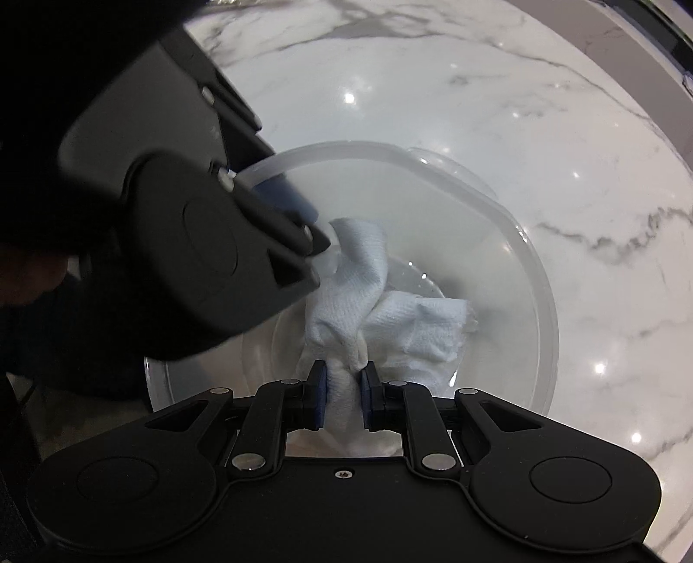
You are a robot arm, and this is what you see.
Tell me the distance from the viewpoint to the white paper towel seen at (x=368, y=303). 13.0 cm.
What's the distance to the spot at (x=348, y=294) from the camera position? It's about 13.1 cm away.
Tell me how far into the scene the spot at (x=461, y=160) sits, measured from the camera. Maybe 21.2 cm.
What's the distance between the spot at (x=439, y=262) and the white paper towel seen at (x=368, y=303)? I get 6.6 cm.
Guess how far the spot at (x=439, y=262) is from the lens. Roughly 17.5 cm from the viewpoint.
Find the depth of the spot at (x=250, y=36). 25.9 cm or so.
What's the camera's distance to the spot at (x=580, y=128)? I'd say 22.6 cm.
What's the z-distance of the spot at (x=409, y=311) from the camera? Depth: 13.6 cm.
